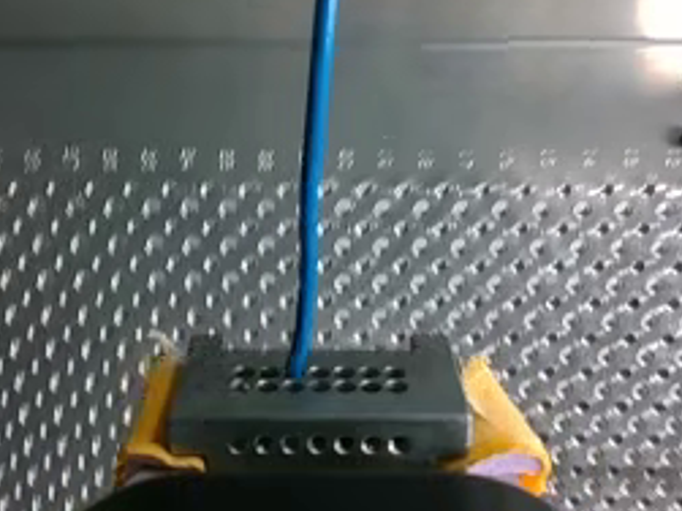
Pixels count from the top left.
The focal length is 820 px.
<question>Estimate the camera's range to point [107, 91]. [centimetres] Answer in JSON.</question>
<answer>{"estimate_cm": 40}</answer>
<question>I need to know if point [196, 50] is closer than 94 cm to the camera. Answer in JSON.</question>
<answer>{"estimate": true}</answer>
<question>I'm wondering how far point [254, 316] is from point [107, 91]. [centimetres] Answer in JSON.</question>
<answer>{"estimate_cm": 14}</answer>
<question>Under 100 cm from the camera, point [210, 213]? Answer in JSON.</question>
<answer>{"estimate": true}</answer>
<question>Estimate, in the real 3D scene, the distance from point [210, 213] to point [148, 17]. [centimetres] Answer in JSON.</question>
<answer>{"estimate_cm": 10}</answer>
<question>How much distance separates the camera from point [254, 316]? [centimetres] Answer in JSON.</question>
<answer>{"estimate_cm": 44}</answer>
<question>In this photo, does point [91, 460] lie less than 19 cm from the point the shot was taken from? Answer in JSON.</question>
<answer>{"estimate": false}</answer>
